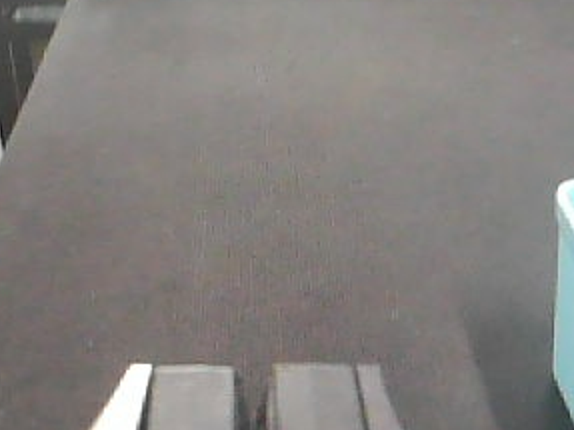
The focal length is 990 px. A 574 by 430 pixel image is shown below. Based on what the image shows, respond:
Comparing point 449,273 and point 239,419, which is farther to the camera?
point 449,273

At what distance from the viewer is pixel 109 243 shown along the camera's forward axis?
61.6 cm

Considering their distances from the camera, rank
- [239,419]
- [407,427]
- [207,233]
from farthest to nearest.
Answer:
[207,233], [407,427], [239,419]

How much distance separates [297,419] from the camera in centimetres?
10.0

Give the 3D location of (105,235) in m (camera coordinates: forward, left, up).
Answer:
(0.623, 0.115, -0.013)

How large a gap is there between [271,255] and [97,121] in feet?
0.755

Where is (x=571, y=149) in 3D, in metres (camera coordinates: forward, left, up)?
(0.706, -0.199, 0.047)

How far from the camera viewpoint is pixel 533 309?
1.817ft

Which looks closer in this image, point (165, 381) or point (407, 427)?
point (165, 381)

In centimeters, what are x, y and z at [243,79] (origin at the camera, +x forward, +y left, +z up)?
(81.5, 3.6, 11.3)

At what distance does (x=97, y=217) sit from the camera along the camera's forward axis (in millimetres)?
642

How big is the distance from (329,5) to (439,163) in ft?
1.016

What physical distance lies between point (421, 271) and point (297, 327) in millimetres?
89

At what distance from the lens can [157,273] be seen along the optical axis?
588 mm

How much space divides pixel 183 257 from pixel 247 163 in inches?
4.70

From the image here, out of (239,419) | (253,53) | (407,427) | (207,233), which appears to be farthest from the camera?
(253,53)

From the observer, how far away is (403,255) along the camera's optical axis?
601 mm

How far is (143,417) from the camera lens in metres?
0.103

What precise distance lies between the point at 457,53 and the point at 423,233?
0.921 ft

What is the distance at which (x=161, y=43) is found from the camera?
881mm

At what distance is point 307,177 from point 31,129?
22.2 centimetres

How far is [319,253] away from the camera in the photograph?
1.975 ft
